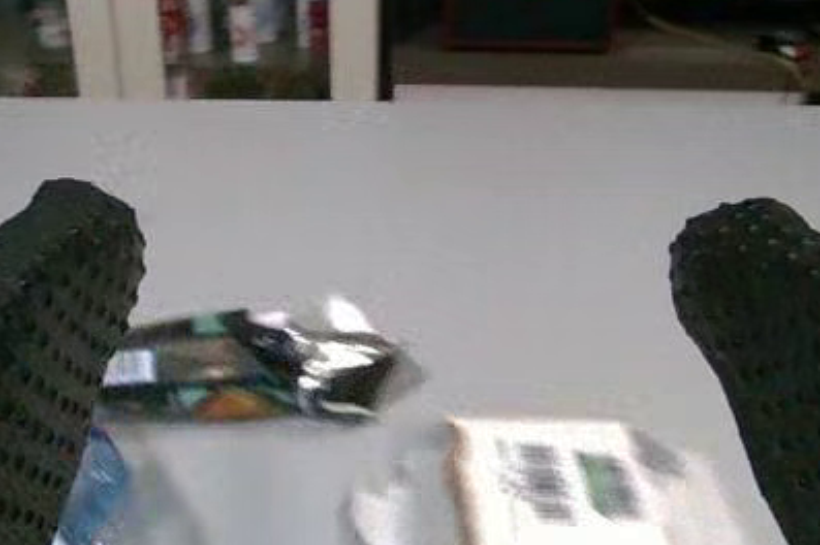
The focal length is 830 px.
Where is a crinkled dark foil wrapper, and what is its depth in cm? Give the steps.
Position in the image: (242, 368)
Edges: (255, 312), (255, 420)
Apparent size = 420 − 312 = 108 px
Actual size ≈ 3.8 cm
Depth = focal length × actual size / apparent size = 830 × 3.8 / 108 = 29.2 cm
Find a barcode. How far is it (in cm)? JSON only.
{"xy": [540, 482], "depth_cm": 23.3}
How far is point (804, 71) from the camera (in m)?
1.01
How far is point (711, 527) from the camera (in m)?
0.23
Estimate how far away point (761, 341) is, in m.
0.09
